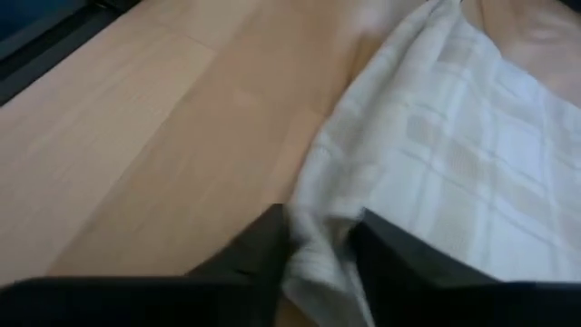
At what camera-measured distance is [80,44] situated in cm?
11.4

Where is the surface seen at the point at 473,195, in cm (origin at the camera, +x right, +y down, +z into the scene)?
(8.7, 1.5, 14.2)

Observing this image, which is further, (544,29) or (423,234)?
(544,29)

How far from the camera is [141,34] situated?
127 millimetres

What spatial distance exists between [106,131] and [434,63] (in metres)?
0.18

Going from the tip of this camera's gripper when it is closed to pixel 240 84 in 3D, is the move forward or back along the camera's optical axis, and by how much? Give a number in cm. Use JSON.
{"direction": "forward", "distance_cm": 2.1}

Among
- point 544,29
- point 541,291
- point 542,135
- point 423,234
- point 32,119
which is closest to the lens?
point 541,291

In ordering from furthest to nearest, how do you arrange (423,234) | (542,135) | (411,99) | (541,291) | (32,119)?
1. (542,135)
2. (411,99)
3. (423,234)
4. (32,119)
5. (541,291)

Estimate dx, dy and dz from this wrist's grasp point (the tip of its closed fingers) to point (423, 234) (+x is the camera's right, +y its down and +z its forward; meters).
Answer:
(0.043, 0.010, 0.012)

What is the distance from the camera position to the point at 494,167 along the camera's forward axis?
0.16 meters

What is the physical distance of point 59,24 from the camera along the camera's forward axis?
11.5cm

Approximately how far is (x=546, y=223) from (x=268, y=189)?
0.490 ft

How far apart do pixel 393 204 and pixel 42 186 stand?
122 millimetres

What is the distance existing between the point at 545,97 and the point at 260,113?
0.746ft

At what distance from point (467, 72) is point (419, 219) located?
4.74 inches

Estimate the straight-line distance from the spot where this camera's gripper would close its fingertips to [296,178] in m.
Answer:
0.02

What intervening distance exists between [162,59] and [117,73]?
0.062 ft

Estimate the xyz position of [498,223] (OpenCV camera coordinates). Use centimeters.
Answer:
(9.8, 2.8, 13.9)

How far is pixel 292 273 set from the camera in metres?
0.09

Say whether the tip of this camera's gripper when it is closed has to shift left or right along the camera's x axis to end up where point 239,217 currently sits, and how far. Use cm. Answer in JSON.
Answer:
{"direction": "left", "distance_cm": 2.9}

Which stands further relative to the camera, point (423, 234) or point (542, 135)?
point (542, 135)

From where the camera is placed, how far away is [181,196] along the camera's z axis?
3.93 inches

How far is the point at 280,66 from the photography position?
5.67 inches

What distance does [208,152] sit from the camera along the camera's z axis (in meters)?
0.11

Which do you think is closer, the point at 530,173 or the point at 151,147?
the point at 151,147

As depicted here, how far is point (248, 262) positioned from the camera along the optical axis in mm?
63

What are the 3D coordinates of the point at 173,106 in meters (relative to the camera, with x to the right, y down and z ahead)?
(-0.047, -0.023, 0.116)
